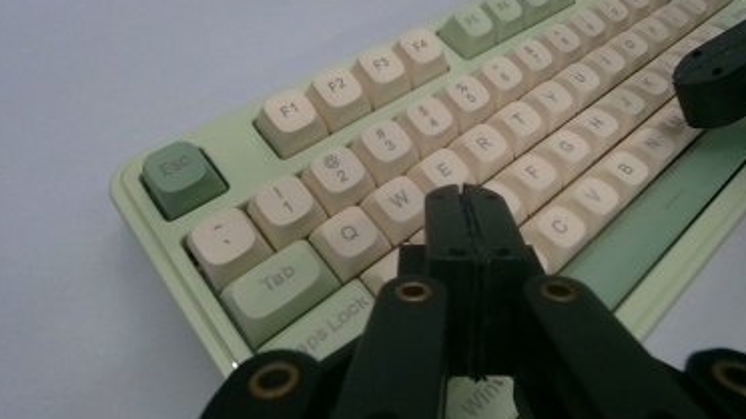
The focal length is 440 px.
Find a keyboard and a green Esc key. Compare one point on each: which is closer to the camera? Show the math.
Keyboard: pixel (514, 101), depth ≈ 16.8 cm
Green Esc key: pixel (183, 181), depth ≈ 12.4 cm
Comparison: 12.4 < 16.8
Answer: green Esc key
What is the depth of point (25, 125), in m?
0.176
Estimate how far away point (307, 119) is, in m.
0.142
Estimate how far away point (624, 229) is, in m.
0.140
